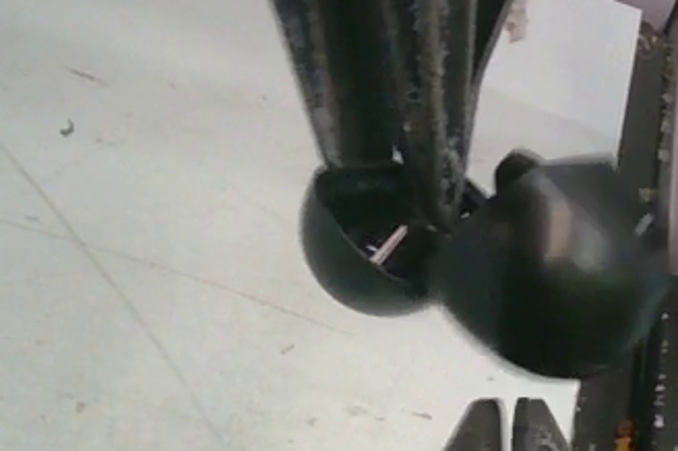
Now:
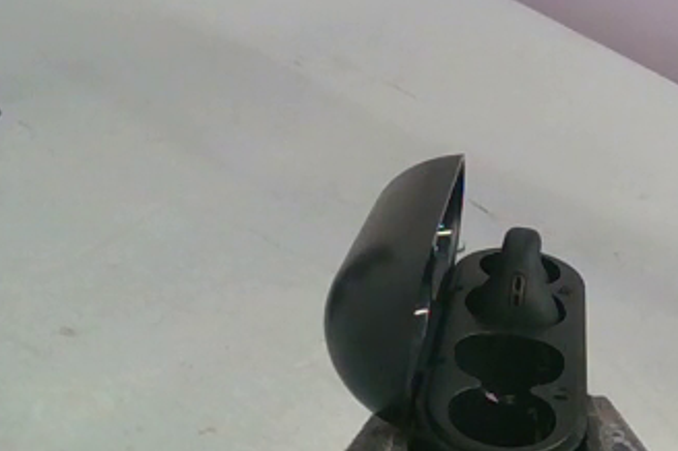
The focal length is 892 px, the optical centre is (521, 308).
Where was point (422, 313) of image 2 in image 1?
moved
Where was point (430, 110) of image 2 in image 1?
out of view
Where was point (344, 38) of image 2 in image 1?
out of view
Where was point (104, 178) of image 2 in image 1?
out of view
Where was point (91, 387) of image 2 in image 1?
out of view
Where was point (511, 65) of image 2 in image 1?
out of view
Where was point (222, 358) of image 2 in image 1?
out of view
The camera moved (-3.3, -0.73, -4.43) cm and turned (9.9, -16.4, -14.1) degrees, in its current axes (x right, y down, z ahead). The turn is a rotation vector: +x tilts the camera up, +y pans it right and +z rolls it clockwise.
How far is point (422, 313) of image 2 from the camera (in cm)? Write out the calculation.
In image 1: it moved, so can't triangulate
Depth by eye: about 11.9 cm
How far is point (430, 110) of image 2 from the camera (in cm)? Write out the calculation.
In image 1: out of view, so can't triangulate
Depth by eye: about 61.0 cm
